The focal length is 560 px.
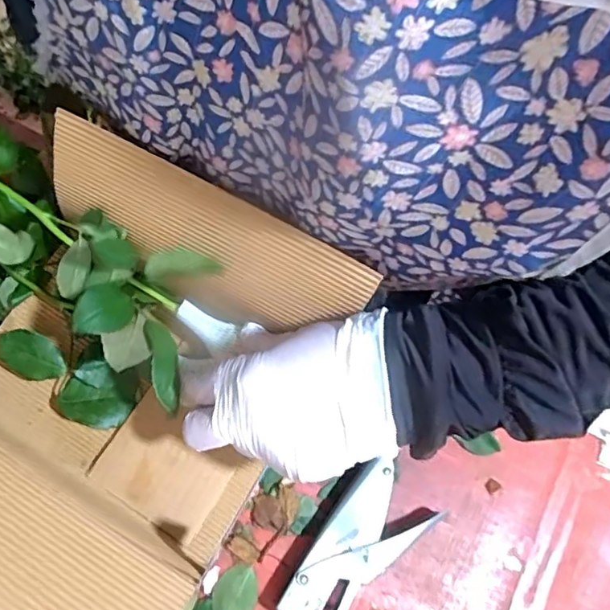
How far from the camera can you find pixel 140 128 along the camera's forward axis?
0.31 metres

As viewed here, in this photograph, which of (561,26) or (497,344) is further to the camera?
(497,344)

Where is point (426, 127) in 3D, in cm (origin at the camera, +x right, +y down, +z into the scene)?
(4.1, -6.3, 21.5)

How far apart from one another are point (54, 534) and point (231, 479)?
126mm

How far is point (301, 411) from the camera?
0.947 ft

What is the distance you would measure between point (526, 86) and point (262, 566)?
391mm

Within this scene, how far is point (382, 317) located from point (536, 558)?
1.037ft

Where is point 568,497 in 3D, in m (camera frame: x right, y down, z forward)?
(0.215, 0.164, 0.517)

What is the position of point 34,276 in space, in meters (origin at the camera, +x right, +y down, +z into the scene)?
(-0.200, -0.021, 0.384)

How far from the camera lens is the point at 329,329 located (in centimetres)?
30.0

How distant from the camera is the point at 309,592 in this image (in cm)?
42.8

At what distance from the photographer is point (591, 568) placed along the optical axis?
49.0 centimetres

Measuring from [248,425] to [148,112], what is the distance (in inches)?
6.79

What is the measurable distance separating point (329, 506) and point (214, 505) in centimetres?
14.6

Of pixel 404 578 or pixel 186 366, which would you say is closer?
pixel 186 366

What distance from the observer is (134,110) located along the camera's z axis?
291 millimetres

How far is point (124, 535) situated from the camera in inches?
11.03

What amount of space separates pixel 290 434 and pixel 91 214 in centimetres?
18.9

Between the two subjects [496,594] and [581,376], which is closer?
[581,376]

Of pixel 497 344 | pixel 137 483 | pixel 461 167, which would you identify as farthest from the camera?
pixel 137 483

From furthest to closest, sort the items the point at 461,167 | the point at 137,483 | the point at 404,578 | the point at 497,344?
the point at 404,578 → the point at 137,483 → the point at 497,344 → the point at 461,167

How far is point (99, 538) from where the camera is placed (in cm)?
27.4

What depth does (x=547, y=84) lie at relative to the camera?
7.68 inches
